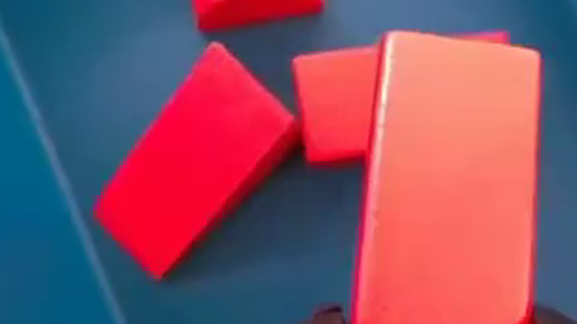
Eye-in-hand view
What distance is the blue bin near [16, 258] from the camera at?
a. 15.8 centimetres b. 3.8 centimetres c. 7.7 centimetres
a. 15.8 centimetres
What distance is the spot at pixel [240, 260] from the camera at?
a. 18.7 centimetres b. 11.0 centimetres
a. 18.7 centimetres
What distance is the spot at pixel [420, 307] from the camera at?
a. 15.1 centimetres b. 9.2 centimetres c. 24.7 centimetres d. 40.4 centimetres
b. 9.2 centimetres
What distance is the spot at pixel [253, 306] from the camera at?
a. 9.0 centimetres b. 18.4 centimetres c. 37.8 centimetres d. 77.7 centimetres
b. 18.4 centimetres
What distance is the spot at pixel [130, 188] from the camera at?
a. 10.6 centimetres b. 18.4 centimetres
b. 18.4 centimetres
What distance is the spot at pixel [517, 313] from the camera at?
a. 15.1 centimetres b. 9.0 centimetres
b. 9.0 centimetres
